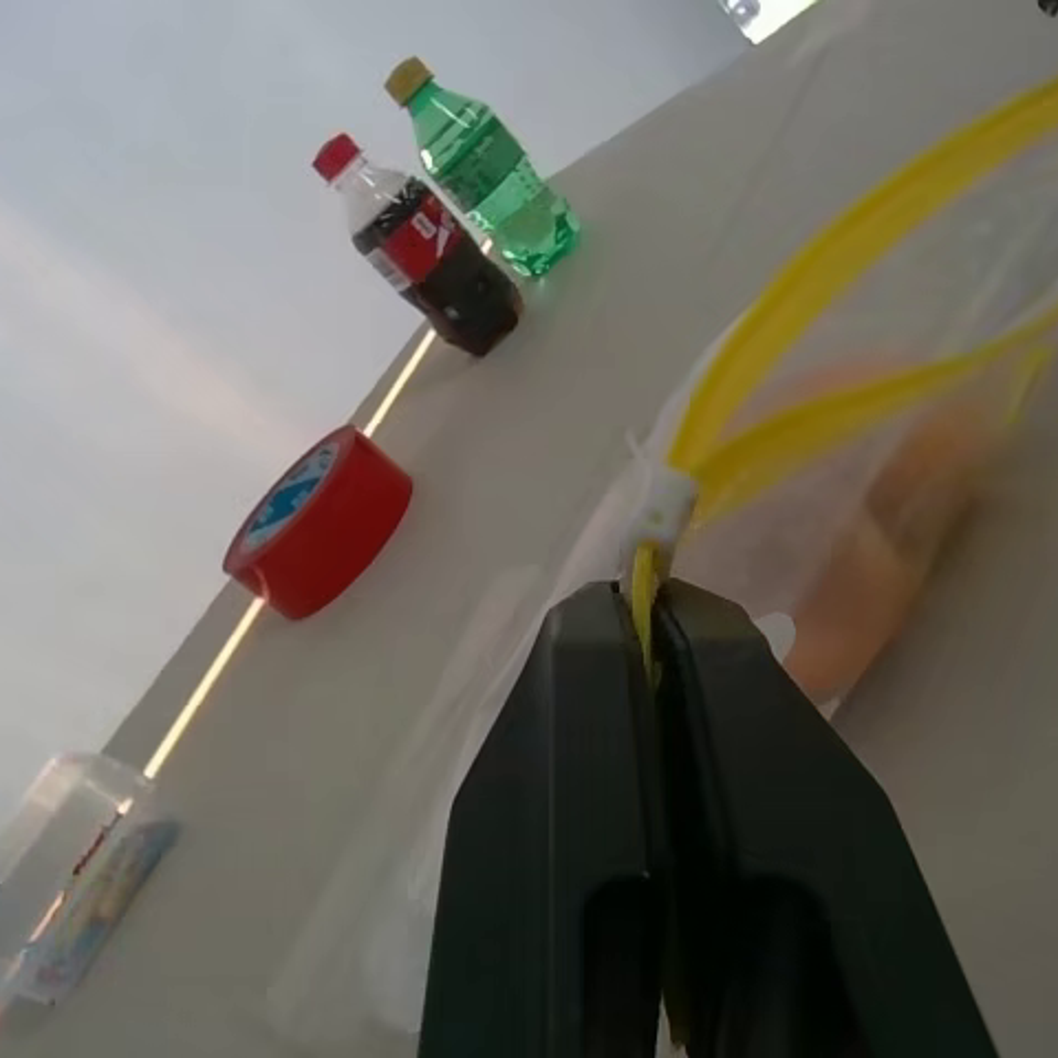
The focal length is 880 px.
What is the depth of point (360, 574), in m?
0.476
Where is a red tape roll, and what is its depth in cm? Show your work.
Pixel: (331, 512)
Endpoints: (262, 594), (382, 454)
Span in the image = √((382 - 262)² + (594 - 454)²) = 184 px
Real span ≈ 10.2 cm
Distance from the camera = focal length · real span / span in the image = 880 · 10.2 / 184 = 48.8 cm
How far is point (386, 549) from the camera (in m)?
0.473
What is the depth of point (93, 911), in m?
0.380
